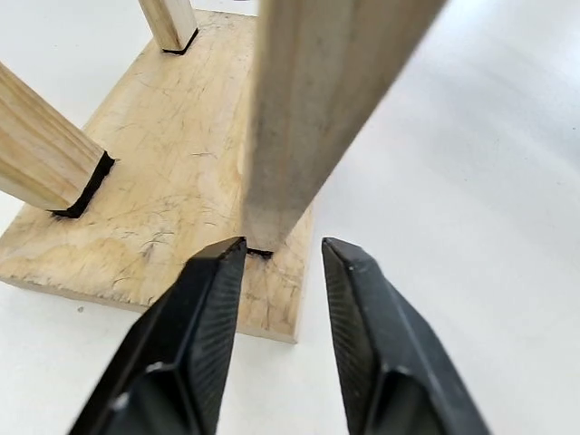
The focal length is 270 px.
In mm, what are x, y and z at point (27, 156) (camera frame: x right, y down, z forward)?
(-98, -28, 102)

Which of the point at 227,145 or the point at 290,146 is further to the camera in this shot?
the point at 227,145

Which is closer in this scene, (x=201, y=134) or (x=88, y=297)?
(x=88, y=297)

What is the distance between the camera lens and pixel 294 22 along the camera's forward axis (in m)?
0.038

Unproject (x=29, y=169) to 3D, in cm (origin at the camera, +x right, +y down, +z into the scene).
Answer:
(-9.8, -2.4, 10.3)

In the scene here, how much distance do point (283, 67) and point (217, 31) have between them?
214mm

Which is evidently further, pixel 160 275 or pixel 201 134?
pixel 201 134

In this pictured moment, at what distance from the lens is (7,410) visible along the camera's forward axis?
10.8cm

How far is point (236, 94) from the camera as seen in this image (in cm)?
17.4

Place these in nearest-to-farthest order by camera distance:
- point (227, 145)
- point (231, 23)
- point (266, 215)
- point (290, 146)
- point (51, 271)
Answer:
point (290, 146)
point (266, 215)
point (51, 271)
point (227, 145)
point (231, 23)

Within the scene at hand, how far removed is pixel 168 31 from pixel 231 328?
0.205m

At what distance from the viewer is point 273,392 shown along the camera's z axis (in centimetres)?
11.2

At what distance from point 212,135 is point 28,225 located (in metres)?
0.096

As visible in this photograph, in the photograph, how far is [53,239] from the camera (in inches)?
4.73

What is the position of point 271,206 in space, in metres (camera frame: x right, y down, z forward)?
(-0.005, -0.007, 0.079)

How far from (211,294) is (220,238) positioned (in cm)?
6.2

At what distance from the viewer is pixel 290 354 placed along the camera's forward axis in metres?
0.118

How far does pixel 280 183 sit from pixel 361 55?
33 mm

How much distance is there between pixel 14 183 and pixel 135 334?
0.308 ft

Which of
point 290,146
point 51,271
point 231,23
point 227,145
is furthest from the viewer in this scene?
point 231,23

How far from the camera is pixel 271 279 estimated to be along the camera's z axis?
0.119 meters

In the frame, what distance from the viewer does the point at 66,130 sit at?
11.7cm

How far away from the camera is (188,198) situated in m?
0.133
